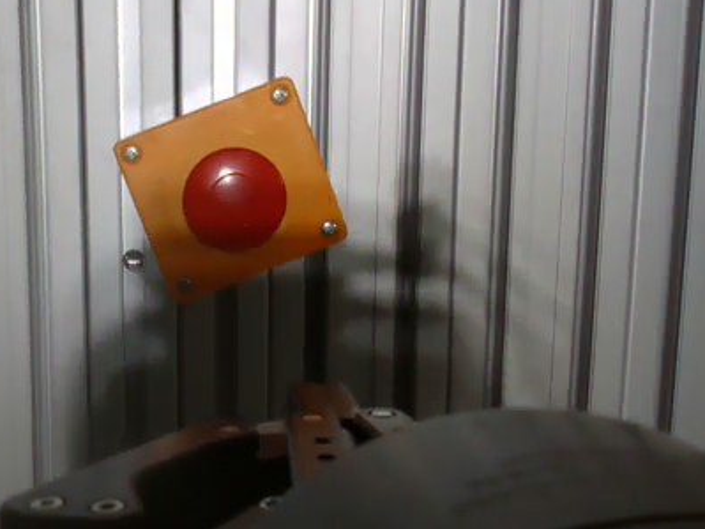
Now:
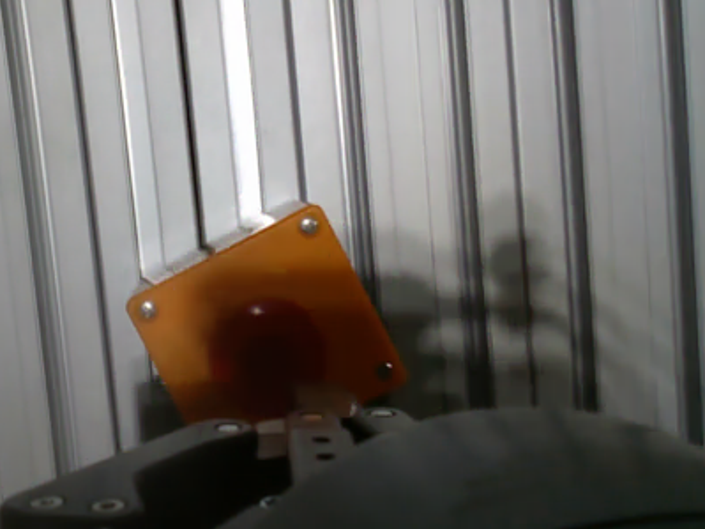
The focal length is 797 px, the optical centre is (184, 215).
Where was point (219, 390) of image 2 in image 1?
[183, 250]
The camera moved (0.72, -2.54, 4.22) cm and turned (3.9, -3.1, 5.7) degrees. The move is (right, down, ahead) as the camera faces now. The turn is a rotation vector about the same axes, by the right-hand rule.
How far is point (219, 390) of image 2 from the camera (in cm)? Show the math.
In image 1: (183, 250)
Lens distortion: small
Corrected for the turn = (183, 250) rotated by (-3.9, 3.1, -5.7) degrees = (232, 302)
Parallax in y = 302 - 390 = -88 px
Pixels from centre = 302 - 215 = 87 px
Depth = (focal length * move down - pixels from centre * move ahead) / parallax = (797 * (-2.54) - 87 * 4.22) / (-88) = (-2024.38 - 367.14) / (-88) = -2391.52 / (-88) = 27.2 cm
